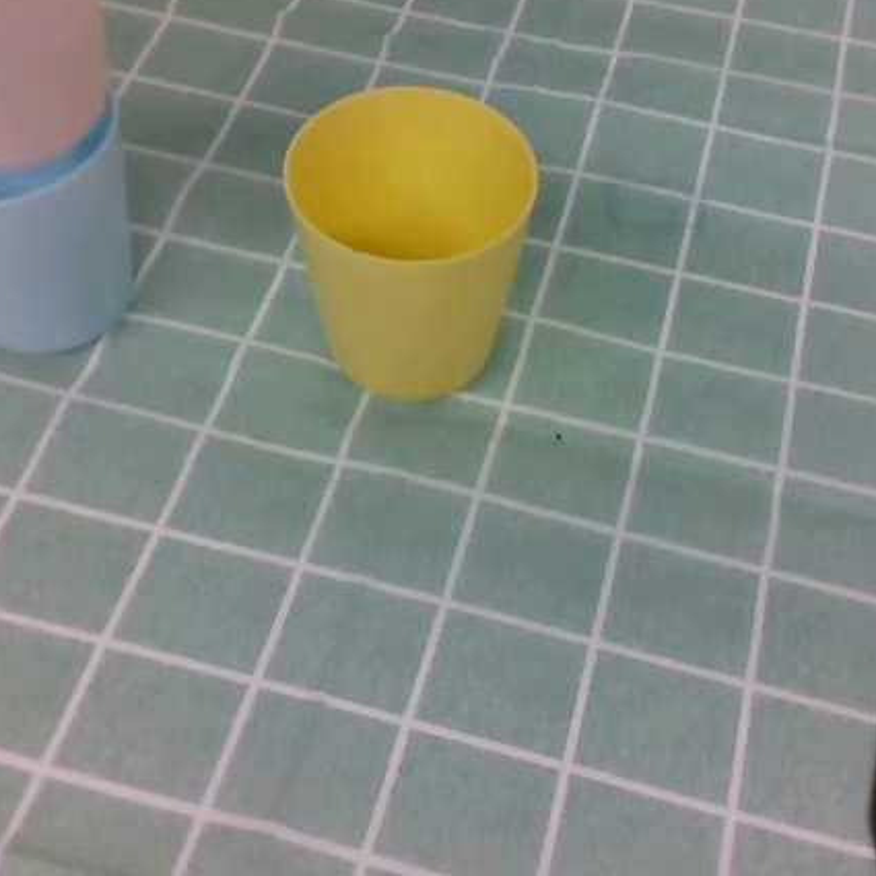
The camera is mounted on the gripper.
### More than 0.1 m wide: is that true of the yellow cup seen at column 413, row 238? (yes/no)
No.

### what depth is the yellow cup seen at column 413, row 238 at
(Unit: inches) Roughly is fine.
18 in.

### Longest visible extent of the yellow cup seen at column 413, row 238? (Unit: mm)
105 mm.

